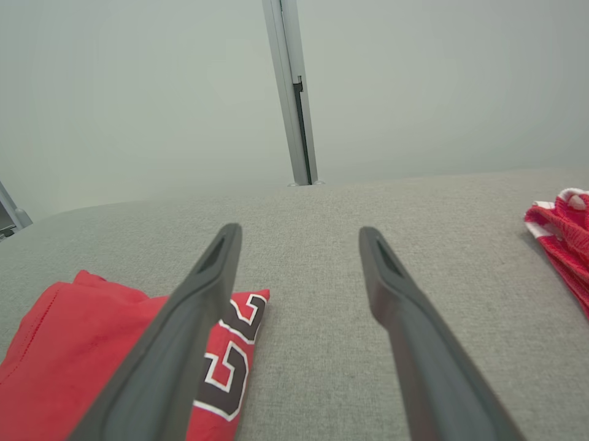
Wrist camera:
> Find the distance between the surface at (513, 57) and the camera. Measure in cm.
56.7 centimeters or so.
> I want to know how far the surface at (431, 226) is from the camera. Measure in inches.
12.6 inches or so.
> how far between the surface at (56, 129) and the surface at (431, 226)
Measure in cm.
About 100.9 centimeters apart.
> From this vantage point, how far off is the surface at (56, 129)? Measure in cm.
Close to 84.5 centimeters.
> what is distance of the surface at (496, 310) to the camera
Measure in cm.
Approximately 21.7 centimeters.
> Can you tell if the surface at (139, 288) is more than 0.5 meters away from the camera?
no
